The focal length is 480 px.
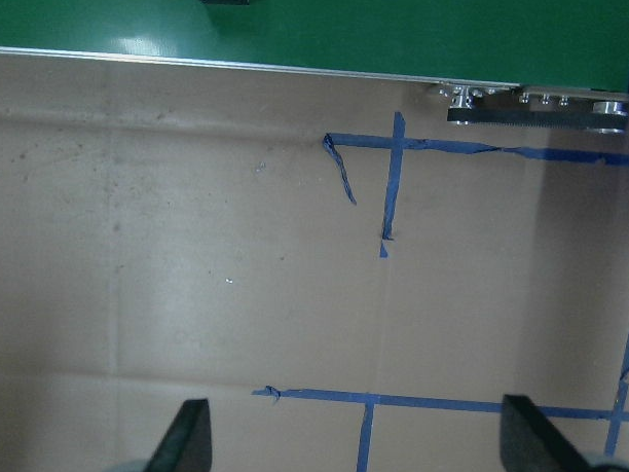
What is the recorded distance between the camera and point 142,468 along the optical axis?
0.477 m

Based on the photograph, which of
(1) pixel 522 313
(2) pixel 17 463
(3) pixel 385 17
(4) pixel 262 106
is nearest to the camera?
(3) pixel 385 17

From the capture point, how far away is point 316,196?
16.82 inches

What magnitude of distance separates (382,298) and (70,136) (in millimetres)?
315

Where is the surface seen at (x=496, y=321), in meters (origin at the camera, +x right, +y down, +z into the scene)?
(0.170, 0.080, 0.444)

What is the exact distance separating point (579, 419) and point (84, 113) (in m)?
0.540

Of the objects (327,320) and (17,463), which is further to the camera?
(17,463)

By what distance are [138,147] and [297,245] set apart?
16.5cm

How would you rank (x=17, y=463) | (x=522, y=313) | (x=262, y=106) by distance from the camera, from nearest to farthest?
1. (x=262, y=106)
2. (x=522, y=313)
3. (x=17, y=463)

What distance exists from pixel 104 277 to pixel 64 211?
0.227ft

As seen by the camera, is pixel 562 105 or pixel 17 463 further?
pixel 17 463

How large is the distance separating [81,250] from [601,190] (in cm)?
47.2

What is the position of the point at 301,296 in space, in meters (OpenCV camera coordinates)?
(-0.012, 0.056, 0.444)

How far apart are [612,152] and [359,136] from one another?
0.727 feet

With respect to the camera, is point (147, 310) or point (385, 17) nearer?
point (385, 17)

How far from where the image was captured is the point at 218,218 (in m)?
0.433

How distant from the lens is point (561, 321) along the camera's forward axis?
1.453 ft

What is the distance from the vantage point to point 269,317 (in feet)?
1.470

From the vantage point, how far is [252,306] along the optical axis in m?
0.447

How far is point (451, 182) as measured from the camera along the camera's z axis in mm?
423

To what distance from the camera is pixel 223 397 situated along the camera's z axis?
0.463 metres

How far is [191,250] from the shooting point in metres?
0.438

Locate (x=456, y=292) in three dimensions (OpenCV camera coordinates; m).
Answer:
(0.131, 0.052, 0.440)
